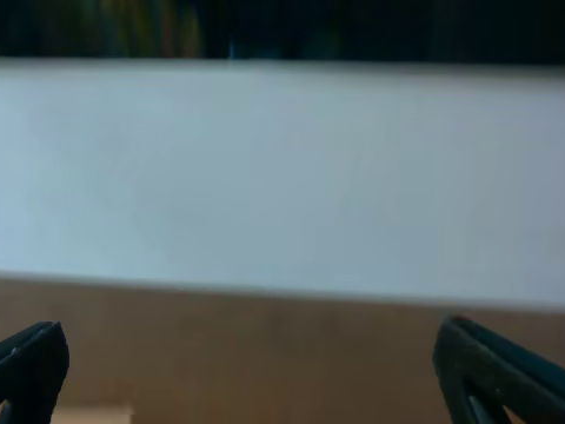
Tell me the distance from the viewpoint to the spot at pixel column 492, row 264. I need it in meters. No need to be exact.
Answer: About 0.67 meters.
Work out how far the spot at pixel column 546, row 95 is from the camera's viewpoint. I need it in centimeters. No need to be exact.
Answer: About 59 centimeters.
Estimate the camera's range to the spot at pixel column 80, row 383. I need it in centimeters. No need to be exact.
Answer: About 42 centimeters.
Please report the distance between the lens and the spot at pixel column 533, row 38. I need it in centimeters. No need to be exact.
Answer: About 56 centimeters.
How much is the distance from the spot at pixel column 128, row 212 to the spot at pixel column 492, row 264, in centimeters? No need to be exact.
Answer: About 61 centimeters.
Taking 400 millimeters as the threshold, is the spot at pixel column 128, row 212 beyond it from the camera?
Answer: Yep.
